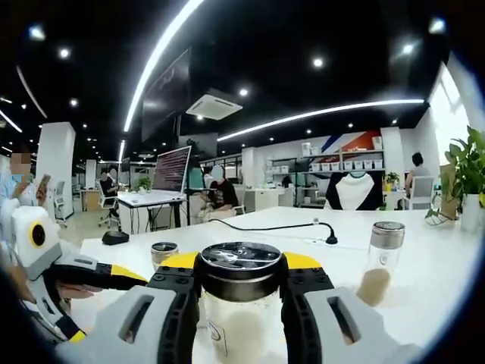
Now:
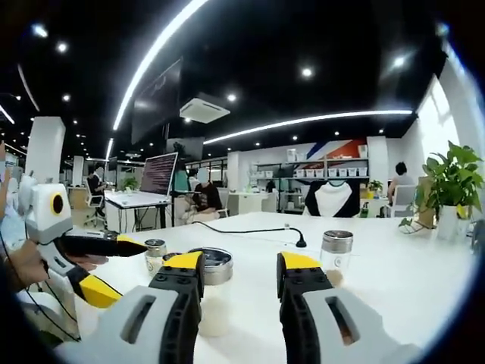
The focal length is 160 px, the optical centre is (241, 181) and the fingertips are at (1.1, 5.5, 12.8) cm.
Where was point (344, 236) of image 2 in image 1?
[396, 227]
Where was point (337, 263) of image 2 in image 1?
[383, 260]
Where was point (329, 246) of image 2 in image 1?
[379, 240]
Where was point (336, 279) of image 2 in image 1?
[383, 278]
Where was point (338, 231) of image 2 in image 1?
[388, 222]
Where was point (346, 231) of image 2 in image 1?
[396, 222]
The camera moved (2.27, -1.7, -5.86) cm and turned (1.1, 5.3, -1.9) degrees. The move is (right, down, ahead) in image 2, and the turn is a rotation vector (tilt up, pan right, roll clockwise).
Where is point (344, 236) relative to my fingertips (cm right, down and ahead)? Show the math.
In image 1: (396, 227)
Lens distortion: too large to triangulate
Depth by eye ≈ 20.2 cm
Right of the camera ≈ 16.2 cm
Down from the camera ≈ 8.5 cm
From the fingertips = (right, down, depth) - fingertips = (16.2, 8.5, 20.2) - (1.1, 5.5, 12.8) = (15.1, 3.0, 7.4) cm
Is that point where the fingertips would close? no
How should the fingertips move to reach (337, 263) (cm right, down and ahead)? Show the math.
In image 1: (383, 260)
Lens distortion: too large to triangulate
Depth by eye ≈ 19.3 cm
Right of the camera ≈ 15.1 cm
Down from the camera ≈ 12.8 cm
From the fingertips = (right, down, depth) - fingertips = (15.1, 12.8, 19.3) - (1.1, 5.5, 12.8) = (14.0, 7.3, 6.5) cm
Is that point where the fingertips would close? no
